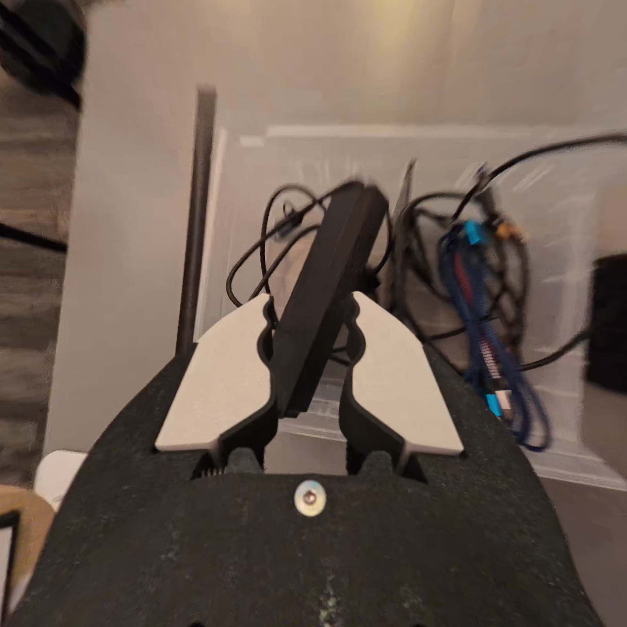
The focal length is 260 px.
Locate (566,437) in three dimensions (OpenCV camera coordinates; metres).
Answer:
(0.195, 0.096, 0.203)

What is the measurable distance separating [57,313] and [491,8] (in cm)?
159.4

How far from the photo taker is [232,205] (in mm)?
216

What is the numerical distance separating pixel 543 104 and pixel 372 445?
379 millimetres

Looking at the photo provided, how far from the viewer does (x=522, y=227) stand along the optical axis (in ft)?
0.845

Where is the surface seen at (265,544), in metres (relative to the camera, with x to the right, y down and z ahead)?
(-0.008, 0.038, 0.043)

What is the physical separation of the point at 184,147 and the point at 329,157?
0.691ft

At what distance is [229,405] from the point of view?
7.1cm

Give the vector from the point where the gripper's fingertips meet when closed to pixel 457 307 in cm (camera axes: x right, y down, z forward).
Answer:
(12.4, 0.3, 8.1)

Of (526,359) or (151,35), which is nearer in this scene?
(526,359)

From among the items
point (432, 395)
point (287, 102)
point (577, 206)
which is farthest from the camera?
point (287, 102)

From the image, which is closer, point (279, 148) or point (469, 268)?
point (279, 148)

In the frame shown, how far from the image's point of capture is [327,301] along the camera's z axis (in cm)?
16.8

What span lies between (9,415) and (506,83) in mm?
1878

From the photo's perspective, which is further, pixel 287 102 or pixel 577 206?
pixel 287 102

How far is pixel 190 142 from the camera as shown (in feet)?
1.025

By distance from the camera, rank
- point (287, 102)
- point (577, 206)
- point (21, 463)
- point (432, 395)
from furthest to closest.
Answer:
point (21, 463) > point (287, 102) > point (577, 206) > point (432, 395)

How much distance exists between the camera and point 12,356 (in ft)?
3.802

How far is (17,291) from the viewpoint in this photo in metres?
1.175

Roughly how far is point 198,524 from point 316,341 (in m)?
0.125

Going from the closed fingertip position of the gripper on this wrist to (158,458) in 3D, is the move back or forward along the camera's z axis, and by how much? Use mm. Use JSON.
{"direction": "back", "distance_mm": 85}

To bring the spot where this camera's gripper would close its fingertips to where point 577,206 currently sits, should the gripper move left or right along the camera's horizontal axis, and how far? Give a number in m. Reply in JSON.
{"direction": "right", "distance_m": 0.219}

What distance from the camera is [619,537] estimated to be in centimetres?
23.6

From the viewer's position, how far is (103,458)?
5.8 centimetres

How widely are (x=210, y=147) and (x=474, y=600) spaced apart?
387 millimetres

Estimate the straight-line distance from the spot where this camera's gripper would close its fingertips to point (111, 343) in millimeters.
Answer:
294

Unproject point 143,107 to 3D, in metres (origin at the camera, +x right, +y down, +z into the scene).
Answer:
(-0.208, -0.253, 0.322)
